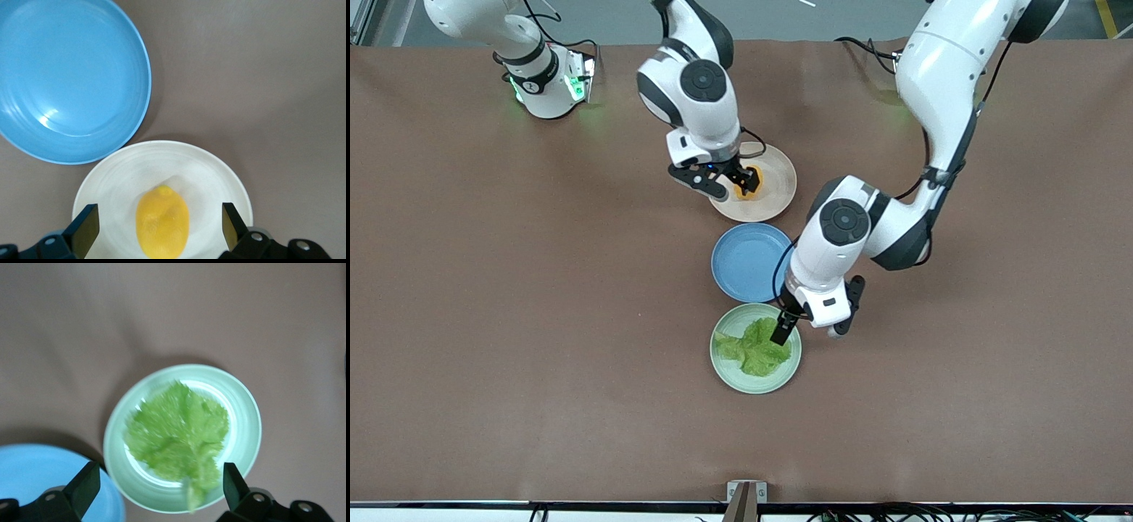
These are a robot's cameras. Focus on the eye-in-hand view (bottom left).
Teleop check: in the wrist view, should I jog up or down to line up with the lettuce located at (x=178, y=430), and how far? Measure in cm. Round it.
up: 1 cm
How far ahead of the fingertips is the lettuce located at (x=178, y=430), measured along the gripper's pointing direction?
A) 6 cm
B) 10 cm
B
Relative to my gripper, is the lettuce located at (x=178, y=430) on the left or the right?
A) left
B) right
B
